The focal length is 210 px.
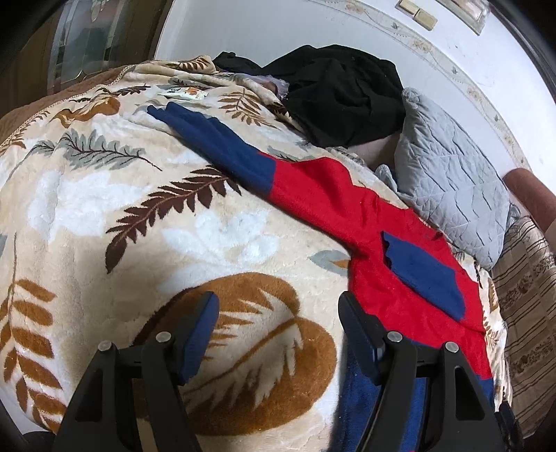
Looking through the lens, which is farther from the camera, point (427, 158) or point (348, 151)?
point (348, 151)

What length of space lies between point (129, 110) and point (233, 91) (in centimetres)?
26.1

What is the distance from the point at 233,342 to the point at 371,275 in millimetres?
160

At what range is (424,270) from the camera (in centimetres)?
27.6

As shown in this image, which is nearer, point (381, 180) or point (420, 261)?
point (420, 261)

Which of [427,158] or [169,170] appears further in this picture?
[427,158]

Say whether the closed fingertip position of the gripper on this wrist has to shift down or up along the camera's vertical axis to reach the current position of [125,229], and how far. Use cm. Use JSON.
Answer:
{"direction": "up", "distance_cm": 4.2}

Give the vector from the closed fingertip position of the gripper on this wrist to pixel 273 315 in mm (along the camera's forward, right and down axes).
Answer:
(15, -2, 20)

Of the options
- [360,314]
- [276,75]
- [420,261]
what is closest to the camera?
[360,314]

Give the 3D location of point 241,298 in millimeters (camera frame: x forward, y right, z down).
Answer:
(144, -25, 42)

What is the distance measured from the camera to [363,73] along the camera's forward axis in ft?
1.67

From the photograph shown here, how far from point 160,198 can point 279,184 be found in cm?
13.1

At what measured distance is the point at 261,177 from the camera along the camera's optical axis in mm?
226

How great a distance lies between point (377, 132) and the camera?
1.559 ft

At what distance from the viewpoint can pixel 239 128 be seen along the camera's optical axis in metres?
0.33

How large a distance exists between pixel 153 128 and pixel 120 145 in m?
0.06

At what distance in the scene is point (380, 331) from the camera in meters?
0.08

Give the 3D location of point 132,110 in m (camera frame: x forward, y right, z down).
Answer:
(0.241, -0.235, -0.210)

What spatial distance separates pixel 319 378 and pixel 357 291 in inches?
3.81

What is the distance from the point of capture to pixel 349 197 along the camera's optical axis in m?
0.28

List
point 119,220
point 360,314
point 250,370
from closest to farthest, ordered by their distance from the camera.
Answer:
point 360,314
point 250,370
point 119,220

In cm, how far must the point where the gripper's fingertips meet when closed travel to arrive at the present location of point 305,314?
4.4

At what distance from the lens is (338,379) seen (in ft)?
0.43

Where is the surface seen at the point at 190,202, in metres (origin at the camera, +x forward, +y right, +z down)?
(0.181, -0.079, -0.033)

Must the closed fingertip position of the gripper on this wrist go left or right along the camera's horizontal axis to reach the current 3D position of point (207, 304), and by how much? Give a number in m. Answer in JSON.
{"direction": "left", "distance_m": 0.033}

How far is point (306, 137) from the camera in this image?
438 millimetres

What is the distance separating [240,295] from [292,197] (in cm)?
12.7
